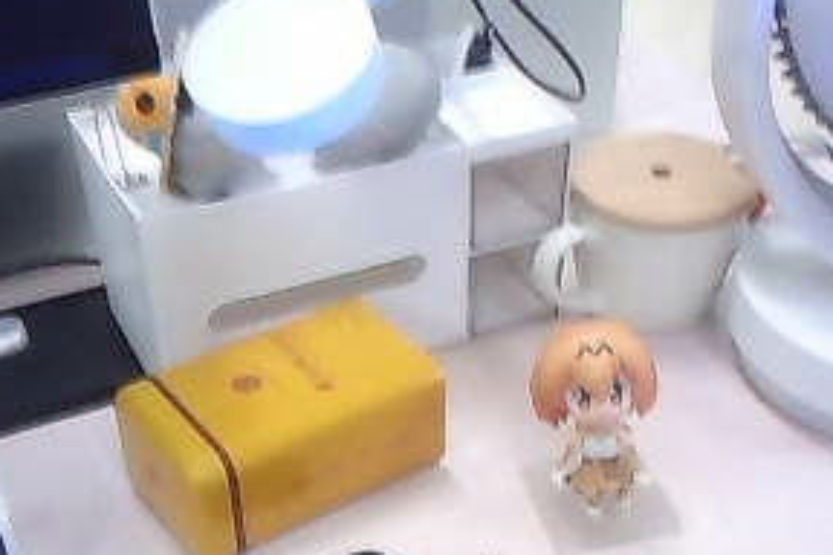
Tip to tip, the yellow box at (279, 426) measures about 15cm.
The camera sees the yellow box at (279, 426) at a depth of 58cm.
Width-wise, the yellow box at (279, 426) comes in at 9cm.
